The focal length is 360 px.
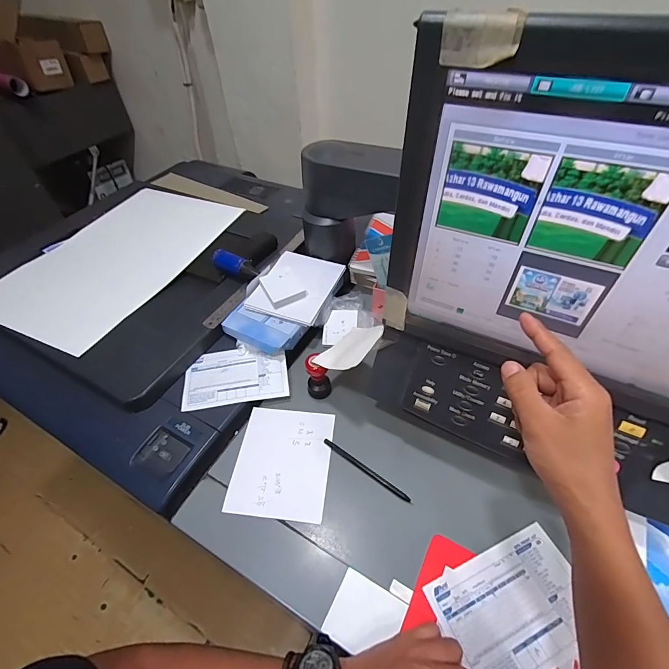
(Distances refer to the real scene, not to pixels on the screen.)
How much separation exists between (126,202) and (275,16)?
2.346ft

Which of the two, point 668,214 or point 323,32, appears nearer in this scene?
point 668,214

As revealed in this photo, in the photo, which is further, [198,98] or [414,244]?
[198,98]

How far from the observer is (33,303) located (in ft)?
2.721

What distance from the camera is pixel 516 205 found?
0.954ft

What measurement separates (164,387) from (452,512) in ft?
1.457

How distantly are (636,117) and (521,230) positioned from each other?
3.70 inches

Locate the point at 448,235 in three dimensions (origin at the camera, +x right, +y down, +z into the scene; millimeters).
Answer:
(106, -91, 335)

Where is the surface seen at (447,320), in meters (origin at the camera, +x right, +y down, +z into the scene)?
(0.123, -0.015, 0.393)

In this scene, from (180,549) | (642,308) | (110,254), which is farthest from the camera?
(180,549)

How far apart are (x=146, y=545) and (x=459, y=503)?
1.353 meters

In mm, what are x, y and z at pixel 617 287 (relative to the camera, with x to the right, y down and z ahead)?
(229, -38, 292)

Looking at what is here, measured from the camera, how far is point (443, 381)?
1.417 ft

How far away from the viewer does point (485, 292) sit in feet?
1.154

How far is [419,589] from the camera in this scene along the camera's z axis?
0.392m

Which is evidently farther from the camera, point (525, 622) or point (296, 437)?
point (296, 437)

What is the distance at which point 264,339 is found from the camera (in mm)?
584

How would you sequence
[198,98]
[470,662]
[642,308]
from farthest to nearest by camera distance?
[198,98] → [470,662] → [642,308]

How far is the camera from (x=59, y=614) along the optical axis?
3.940ft

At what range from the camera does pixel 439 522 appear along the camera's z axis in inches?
17.17

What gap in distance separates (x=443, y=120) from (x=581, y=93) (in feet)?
0.284

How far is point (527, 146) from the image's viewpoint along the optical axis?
0.263 m

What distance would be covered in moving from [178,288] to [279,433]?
1.184 ft
